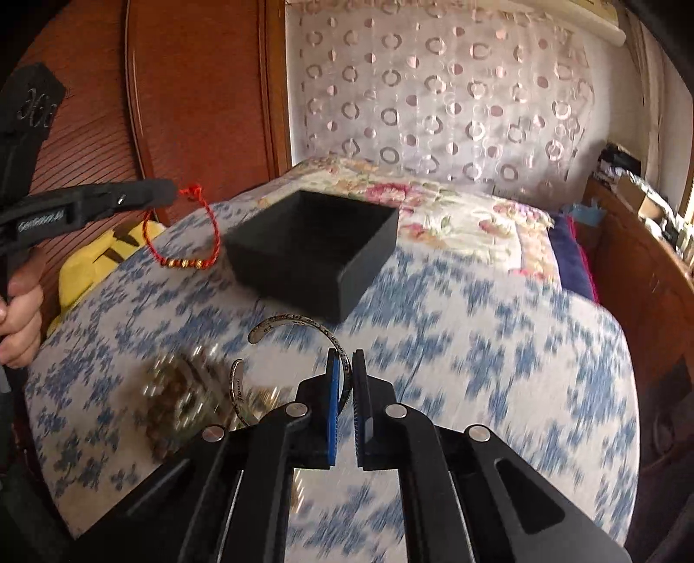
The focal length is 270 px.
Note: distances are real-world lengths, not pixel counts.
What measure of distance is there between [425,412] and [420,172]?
206.3cm

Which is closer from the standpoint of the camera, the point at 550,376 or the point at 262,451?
the point at 262,451

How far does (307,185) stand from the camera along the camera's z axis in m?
1.132

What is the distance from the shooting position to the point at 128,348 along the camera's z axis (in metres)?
0.198

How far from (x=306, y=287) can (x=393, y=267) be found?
0.362ft

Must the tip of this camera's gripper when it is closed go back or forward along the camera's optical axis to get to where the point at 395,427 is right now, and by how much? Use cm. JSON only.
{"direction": "back", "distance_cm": 5.5}

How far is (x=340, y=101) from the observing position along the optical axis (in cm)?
172.4

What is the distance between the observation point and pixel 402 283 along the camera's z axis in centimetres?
26.0

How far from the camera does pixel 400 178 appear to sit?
125.7 cm

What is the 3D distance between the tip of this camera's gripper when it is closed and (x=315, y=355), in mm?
78

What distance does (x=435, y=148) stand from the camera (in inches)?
67.23

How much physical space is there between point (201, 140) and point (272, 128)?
18.47 inches

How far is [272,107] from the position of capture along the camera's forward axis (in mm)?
1091

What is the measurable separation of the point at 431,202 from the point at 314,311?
3.335 ft

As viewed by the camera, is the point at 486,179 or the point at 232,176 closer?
the point at 232,176

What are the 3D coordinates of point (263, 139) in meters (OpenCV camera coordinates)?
(-0.420, -0.781, 1.155)

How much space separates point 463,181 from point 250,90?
1593 mm

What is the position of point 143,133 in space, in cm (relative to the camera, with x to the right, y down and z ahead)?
(-67.7, -53.3, 57.6)

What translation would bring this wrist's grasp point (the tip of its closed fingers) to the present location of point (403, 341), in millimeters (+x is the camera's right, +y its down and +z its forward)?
(45, 4, 80)

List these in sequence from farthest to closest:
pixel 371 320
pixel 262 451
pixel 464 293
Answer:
pixel 464 293, pixel 371 320, pixel 262 451

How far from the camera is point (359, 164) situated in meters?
1.350

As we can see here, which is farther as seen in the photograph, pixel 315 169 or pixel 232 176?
pixel 315 169

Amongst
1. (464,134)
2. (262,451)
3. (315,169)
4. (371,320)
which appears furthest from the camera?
(464,134)

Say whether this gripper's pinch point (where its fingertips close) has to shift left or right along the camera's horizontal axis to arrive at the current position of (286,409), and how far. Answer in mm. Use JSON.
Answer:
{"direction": "left", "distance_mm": 20}

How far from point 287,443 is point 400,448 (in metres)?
0.033

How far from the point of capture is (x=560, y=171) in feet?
4.321

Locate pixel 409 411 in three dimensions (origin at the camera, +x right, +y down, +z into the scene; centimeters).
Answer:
(2.0, 3.8, 7.8)
